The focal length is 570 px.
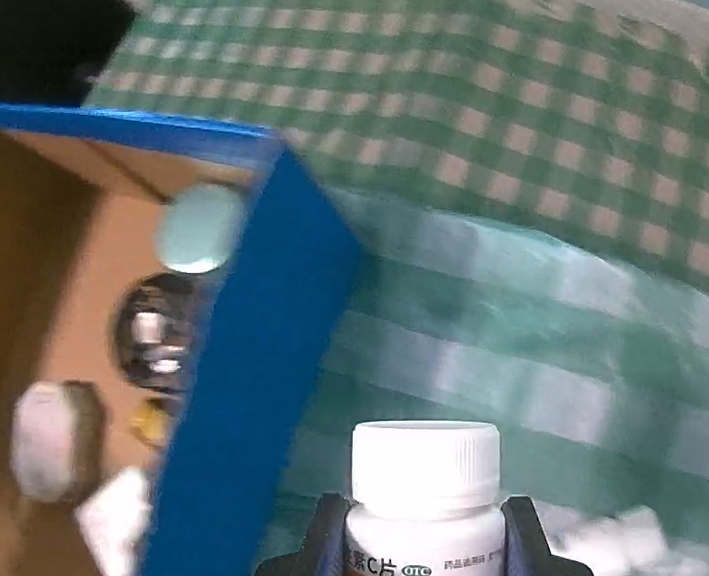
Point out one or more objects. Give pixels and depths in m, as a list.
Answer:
- cardboard box (228,364): 0.179 m
- white pill bottle (425,566): 0.093 m

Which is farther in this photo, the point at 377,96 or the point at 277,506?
the point at 377,96

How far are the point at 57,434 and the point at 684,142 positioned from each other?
0.677m

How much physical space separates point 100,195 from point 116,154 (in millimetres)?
97

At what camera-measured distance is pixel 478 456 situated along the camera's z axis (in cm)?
9.8

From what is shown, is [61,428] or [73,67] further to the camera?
[73,67]

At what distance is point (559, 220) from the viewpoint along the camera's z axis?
589 mm

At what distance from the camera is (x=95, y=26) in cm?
105.5

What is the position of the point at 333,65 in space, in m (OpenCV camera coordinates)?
(-0.034, -0.306, 0.739)

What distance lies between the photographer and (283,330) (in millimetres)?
213

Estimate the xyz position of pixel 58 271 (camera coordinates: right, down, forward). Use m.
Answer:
(-0.190, -0.016, 0.329)

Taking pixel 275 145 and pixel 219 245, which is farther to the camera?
pixel 219 245

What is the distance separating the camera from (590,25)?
629 millimetres

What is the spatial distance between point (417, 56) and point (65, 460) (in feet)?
1.998

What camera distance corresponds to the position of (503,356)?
24.3 cm

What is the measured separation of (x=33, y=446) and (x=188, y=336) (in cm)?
12.5

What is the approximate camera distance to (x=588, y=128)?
612 millimetres

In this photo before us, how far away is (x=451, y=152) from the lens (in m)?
0.631
